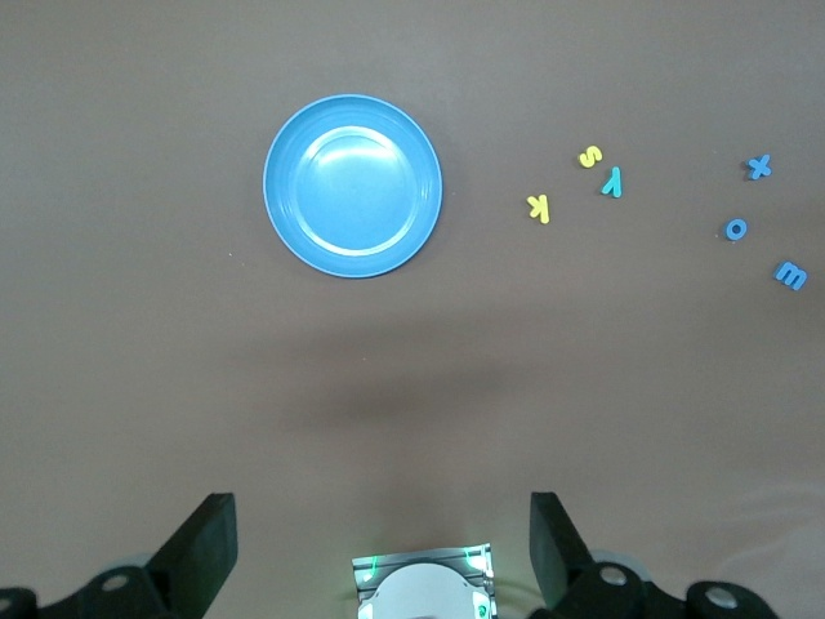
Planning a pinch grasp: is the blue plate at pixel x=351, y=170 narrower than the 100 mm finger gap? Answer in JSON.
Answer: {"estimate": false}
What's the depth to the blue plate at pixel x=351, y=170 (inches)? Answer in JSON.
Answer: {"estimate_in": 22.2}
